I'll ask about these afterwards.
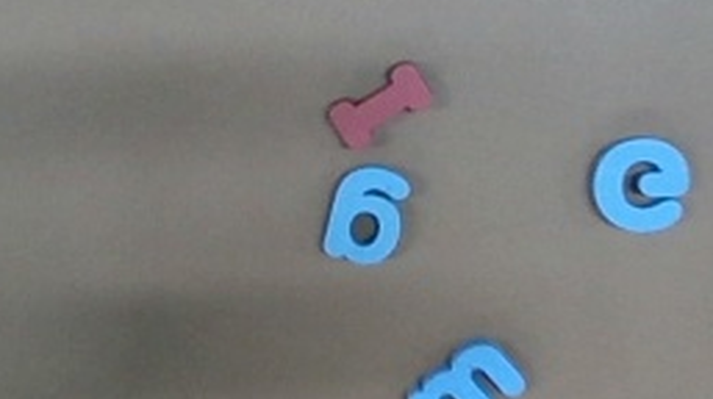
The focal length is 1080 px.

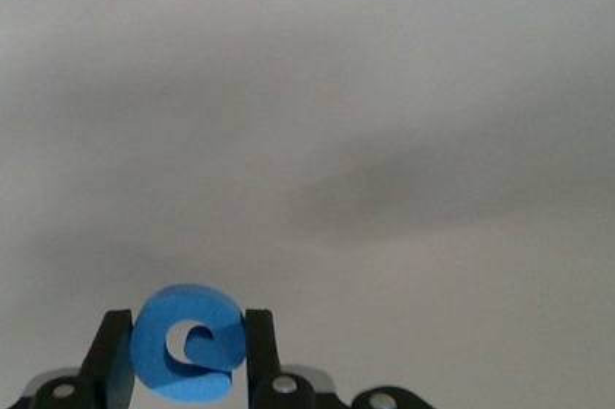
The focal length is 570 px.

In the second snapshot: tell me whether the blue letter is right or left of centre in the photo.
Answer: left
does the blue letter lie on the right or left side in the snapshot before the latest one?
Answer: right
